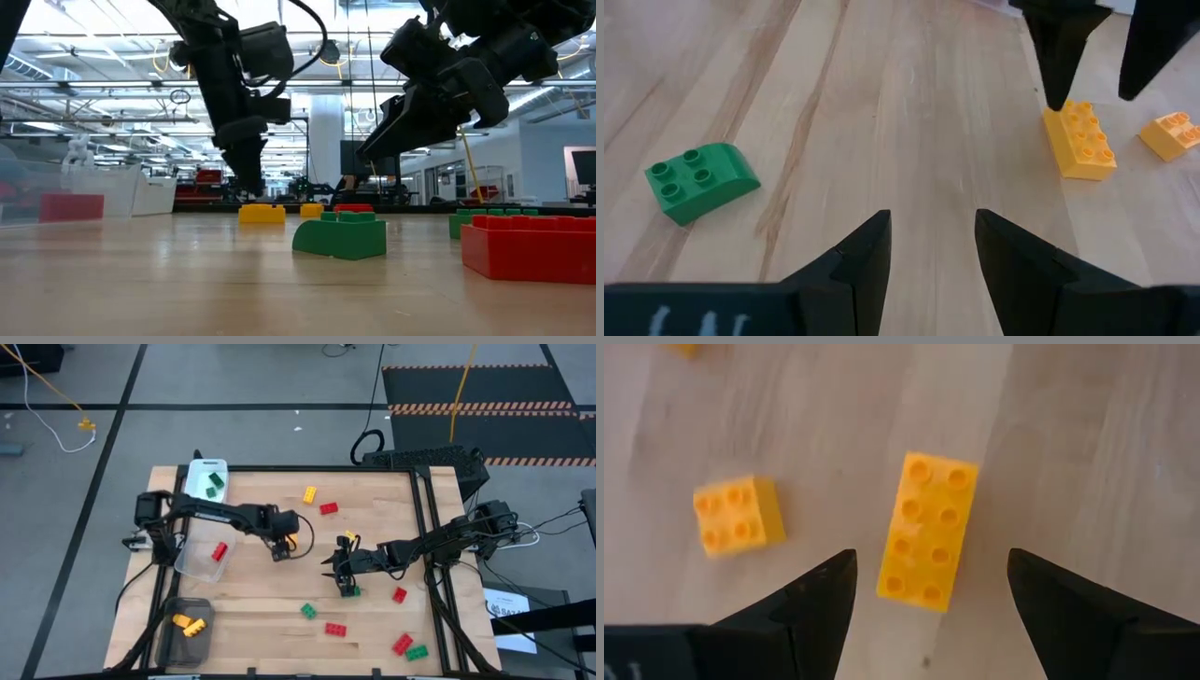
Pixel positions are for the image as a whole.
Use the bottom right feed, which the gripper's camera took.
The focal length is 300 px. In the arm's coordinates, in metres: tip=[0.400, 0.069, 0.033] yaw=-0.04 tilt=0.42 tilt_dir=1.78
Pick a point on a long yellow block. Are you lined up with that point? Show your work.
Long yellow block: pixel (930, 531)
Where the gripper would land: (933, 559)
Error right in the image: about -0.002 m
Error up in the image: about 0.013 m
Image right, in the arm's axes = (cos(yaw), sin(yaw)) = (cos(-0.04), sin(-0.04)) = (0.999, -0.040)
Image up, in the arm's axes = (-sin(yaw), cos(yaw)) = (0.040, 0.999)
Move = error right * image right + error up * image up = -0.002 * (0.999, -0.040) + 0.013 * (0.040, 0.999) = (-0.001, 0.013) m
Goal = tip + move = (0.400, 0.069) + (-0.001, 0.013) = (0.399, 0.082) m
Distance to move = sqrt((-0.001)^2 + 0.013^2) = 0.013 m
Lined up (within 0.02 m)? 0.013 < 0.02, so yes
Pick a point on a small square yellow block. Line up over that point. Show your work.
Small square yellow block: pixel (737, 516)
Where the gripper would land: (933, 559)
Error right in the image: about -0.099 m
Error up in the image: about 0.021 m
Image right, in the arm's axes = (cos(yaw), sin(yaw)) = (cos(-0.04), sin(-0.04)) = (0.999, -0.040)
Image up, in the arm's axes = (-sin(yaw), cos(yaw)) = (0.040, 0.999)
Move = error right * image right + error up * image up = -0.099 * (0.999, -0.040) + 0.021 * (0.040, 0.999) = (-0.098, 0.025) m
Goal = tip + move = (0.400, 0.069) + (-0.098, 0.025) = (0.302, 0.094) m
Distance to move = sqrt((-0.098)^2 + 0.025^2) = 0.101 m
Lined up before moving (within 0.02 m)? 0.101 >= 0.02, so no
